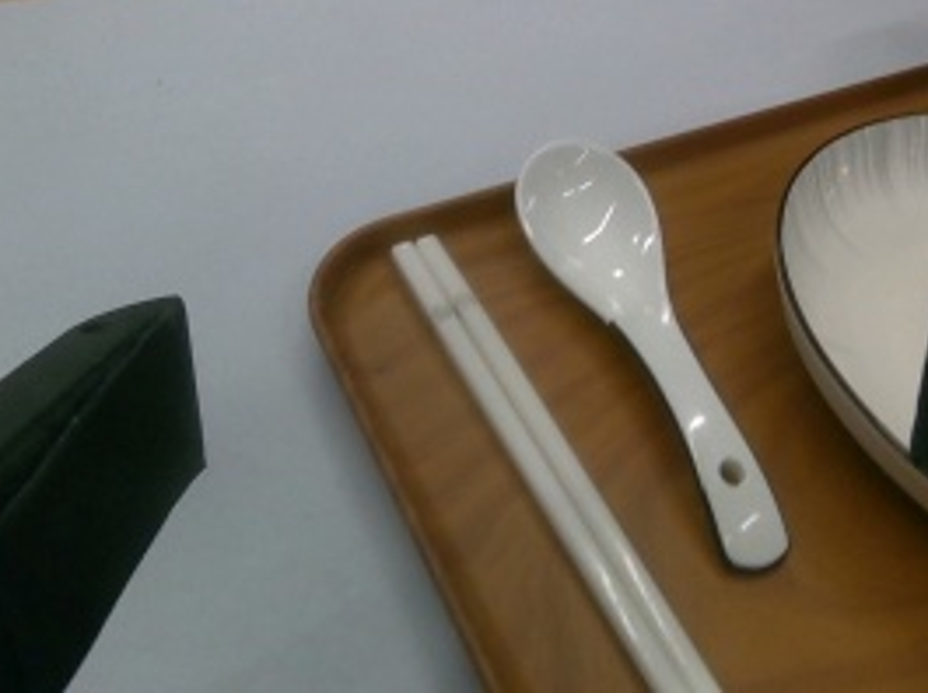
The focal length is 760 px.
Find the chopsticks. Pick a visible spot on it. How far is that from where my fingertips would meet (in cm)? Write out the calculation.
Where the fingertips would meet: pixel (545, 323), depth ≈ 11.4 cm
Chopsticks: pixel (527, 432), depth ≈ 18.8 cm
Ahead = object depth - fingertip depth = 18.8 - 11.4 = 7.4 cm
Right of the fingertips ≈ 0.2 cm
Down from the fingertips ≈ 3.2 cm
Straight-line distance = √(ahead² + right² + down²) = √(7.4² + 0.2² + 3.2²) = 8.1 cm
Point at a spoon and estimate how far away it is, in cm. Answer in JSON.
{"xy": [632, 288], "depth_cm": 21.6}
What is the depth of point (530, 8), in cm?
36.4
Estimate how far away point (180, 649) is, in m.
0.153
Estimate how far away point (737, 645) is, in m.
0.159
